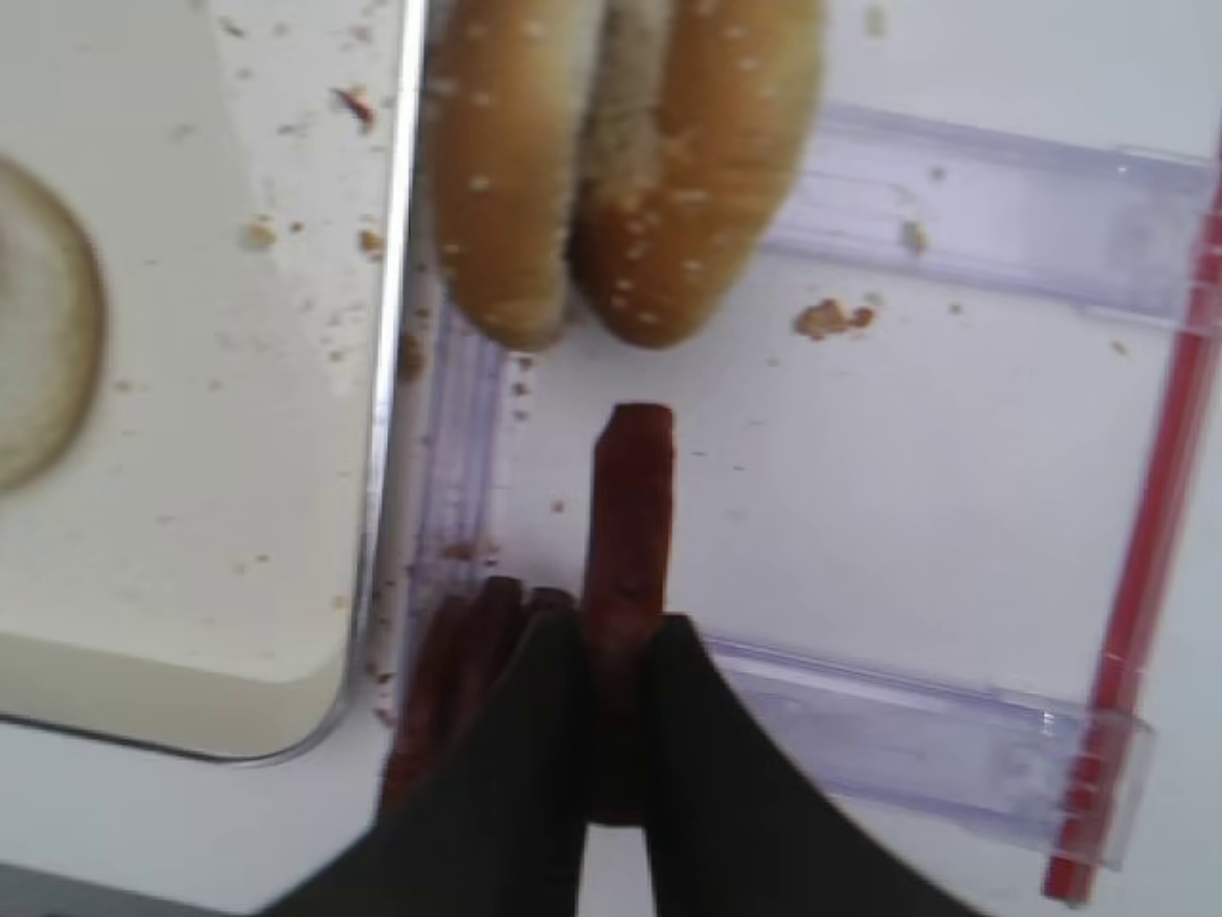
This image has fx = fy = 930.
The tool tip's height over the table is 4 in.
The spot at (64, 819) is 0 in above the table.
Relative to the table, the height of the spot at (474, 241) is 3 in.
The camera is 9 in above the table.
